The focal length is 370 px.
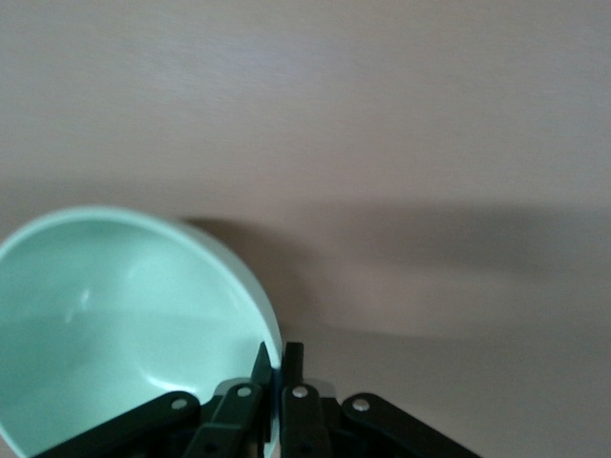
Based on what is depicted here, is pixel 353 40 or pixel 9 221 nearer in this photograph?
pixel 353 40

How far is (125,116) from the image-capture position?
6.92 inches

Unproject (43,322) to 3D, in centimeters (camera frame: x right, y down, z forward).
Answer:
(-11.8, 4.1, 16.3)

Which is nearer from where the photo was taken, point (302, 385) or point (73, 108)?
point (302, 385)

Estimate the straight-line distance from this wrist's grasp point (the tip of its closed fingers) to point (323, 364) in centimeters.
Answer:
3.5

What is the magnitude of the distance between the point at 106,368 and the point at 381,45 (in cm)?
19.8

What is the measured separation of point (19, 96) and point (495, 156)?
227mm

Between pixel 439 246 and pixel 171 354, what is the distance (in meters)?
0.14

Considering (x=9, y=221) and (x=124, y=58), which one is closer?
(x=124, y=58)

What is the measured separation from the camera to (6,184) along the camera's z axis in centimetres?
19.1

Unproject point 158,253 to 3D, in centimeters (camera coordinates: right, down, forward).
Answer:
(-7.2, 1.1, 17.8)

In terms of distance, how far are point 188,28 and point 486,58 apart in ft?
0.42

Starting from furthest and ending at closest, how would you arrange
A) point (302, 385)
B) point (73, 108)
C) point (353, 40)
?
point (73, 108), point (353, 40), point (302, 385)

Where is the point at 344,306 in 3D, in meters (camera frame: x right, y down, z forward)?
(0.018, 0.038, 0.184)

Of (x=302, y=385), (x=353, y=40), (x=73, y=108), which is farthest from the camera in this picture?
(x=73, y=108)

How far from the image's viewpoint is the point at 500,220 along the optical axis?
0.545ft

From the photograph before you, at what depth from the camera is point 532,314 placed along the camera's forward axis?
17.4 centimetres

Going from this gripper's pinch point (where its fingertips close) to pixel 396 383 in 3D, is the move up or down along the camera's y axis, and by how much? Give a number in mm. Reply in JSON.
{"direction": "down", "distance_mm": 19}

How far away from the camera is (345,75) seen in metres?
0.16

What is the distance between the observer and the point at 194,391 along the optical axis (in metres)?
0.19

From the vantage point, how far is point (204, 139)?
17.4 cm

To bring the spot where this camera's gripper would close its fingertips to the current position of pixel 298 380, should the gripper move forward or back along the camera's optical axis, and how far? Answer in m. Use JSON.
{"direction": "back", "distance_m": 0.036}

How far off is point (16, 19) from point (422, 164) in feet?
0.65

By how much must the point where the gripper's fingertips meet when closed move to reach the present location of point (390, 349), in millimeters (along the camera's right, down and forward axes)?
(53, 0, 22)

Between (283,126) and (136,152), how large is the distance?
0.07 meters

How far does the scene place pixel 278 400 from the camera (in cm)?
13.3

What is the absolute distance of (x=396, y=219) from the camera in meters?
0.17
